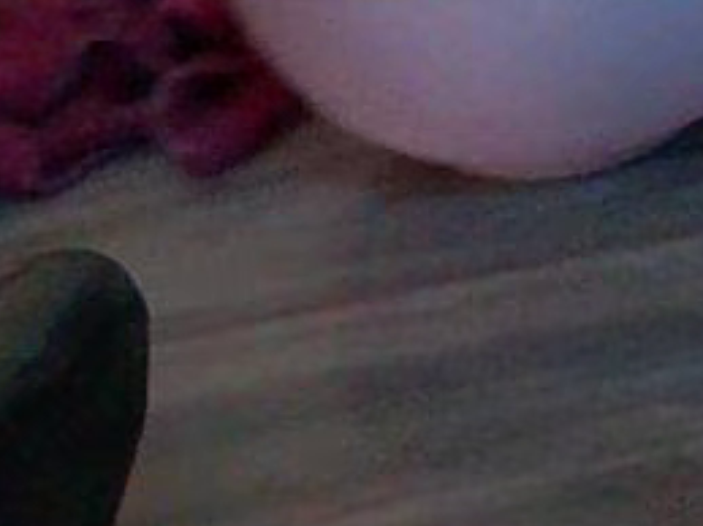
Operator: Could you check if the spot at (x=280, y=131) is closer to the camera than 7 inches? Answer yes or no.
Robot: no
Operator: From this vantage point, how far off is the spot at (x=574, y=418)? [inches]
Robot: 6.9 inches
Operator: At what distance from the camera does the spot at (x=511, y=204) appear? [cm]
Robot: 22.9 centimeters
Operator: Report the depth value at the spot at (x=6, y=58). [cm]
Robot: 29.6 centimeters
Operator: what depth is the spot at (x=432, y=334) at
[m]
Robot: 0.203 meters
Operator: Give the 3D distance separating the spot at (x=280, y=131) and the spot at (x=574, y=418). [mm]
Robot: 136 millimeters
